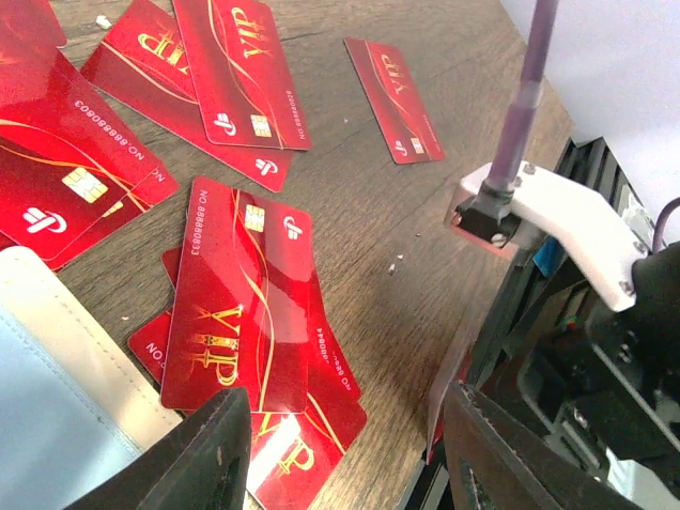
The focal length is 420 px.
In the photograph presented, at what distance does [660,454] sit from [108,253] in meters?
0.19

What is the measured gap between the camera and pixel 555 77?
0.51 meters

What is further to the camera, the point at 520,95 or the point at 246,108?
the point at 246,108

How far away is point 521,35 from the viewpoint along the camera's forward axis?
1.518 ft

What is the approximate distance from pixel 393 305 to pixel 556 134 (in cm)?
33.5

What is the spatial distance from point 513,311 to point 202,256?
22.4 centimetres

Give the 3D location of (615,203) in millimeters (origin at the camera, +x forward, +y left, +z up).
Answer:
(467, -312, 58)

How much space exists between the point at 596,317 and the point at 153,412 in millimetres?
146

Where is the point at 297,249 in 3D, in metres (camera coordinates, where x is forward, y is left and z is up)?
(0.182, 0.018, 0.002)

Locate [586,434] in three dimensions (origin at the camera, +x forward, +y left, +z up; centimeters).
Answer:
(14.0, -8.4, -6.2)

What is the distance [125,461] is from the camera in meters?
0.12

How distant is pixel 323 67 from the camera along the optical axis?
9.22 inches

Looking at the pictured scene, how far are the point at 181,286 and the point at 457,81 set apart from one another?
27.7 centimetres

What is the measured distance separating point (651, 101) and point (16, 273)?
0.60 meters

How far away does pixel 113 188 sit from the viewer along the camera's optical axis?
0.14 metres

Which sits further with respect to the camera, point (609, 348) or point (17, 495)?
point (609, 348)

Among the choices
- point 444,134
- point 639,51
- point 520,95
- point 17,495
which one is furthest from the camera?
point 639,51

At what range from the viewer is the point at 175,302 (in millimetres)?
143

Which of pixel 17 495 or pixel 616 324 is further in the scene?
pixel 616 324

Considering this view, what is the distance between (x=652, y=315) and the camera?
0.14m

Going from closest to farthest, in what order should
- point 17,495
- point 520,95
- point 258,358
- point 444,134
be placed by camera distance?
point 17,495, point 520,95, point 258,358, point 444,134

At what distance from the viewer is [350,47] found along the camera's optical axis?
0.26 m

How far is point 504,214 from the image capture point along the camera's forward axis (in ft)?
0.52
